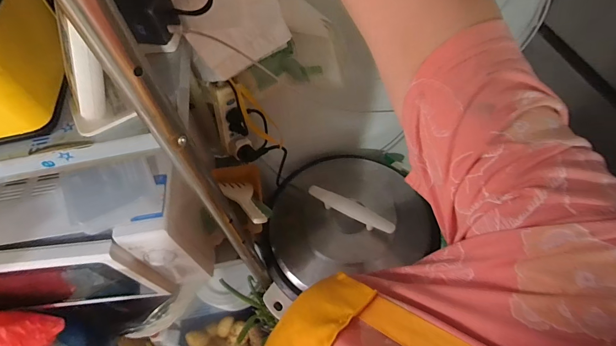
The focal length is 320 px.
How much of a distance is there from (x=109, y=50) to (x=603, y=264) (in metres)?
0.372

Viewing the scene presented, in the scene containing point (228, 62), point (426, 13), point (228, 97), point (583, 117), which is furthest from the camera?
point (583, 117)

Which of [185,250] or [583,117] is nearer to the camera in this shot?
[185,250]

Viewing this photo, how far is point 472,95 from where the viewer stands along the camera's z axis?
0.200 metres

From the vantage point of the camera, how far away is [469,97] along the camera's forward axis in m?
0.201

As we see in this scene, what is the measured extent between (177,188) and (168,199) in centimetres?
2.9

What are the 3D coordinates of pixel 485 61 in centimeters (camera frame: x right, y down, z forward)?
(11.4, -7.1, 20.4)

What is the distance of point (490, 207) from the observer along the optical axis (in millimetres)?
197

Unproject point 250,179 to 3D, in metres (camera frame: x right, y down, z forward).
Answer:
(-0.144, 0.017, 0.794)

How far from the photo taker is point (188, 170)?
1.387ft

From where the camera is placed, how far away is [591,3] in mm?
711

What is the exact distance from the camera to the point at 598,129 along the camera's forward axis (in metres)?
0.710

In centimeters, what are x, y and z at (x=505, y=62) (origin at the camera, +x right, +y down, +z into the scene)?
(12.2, -6.8, 19.7)

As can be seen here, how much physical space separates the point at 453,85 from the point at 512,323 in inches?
5.78

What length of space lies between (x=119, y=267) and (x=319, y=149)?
2.002 ft

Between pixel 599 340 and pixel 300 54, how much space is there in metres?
0.602

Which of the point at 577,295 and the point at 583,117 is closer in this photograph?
the point at 577,295

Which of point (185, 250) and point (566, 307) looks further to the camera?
point (185, 250)

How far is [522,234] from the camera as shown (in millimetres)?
180

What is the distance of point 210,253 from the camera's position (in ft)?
2.215

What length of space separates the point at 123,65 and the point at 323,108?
2.194 feet

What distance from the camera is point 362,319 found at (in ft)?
0.875

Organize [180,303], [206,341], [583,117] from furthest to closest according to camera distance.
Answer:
[206,341], [180,303], [583,117]
